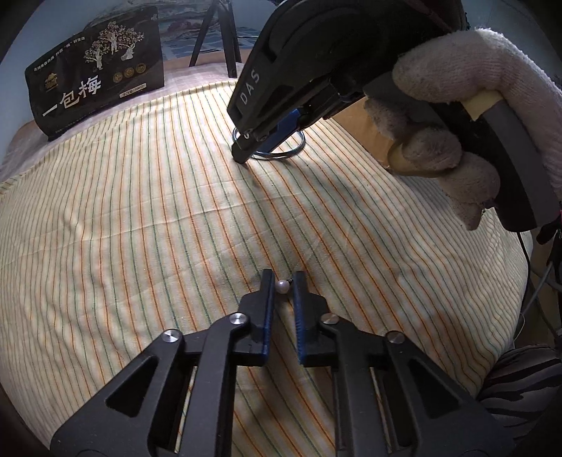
Q1. How far is the point at column 333, row 100 from me, looking through this camera? Write numbers in words.
A1. one hundred thirty-seven millimetres

Q2. What depth does the camera see the point at column 155, row 137 at? Write numbers in words.
A2. one hundred eighty-two millimetres

Q3. The point at column 131, row 267 vs the point at column 308, row 399: is the first one nearer the camera? Yes or no?
A3. no

Q4. How distant is the point at column 252, row 336 from the point at column 131, row 267? Write numbers in words.
A4. ninety-five millimetres

